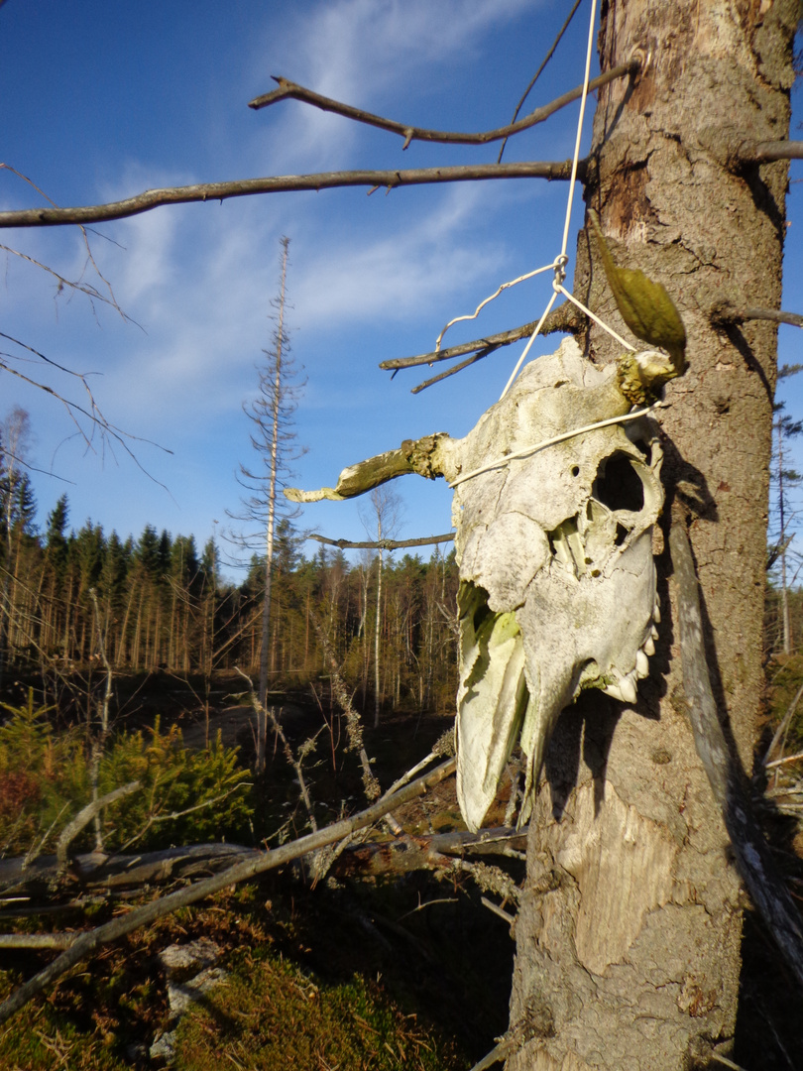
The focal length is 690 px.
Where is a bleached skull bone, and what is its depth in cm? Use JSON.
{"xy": [550, 565], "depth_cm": 58.8}
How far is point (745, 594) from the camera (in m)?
0.708
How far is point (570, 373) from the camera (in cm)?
65.9
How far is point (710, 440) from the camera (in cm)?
71.2
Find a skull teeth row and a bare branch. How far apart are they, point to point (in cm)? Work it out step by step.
Skull teeth row: pixel (640, 666), depth ≈ 58.0 cm
Bare branch: pixel (435, 136), depth ≈ 73.6 cm
Difference across the image ≈ 55.9 cm
Depth difference = 73.6 - 58.0 = 15.6 cm
Distance = √(difference across the image² + depth difference²) = √(55.9² + 15.6²) = 58.0 cm
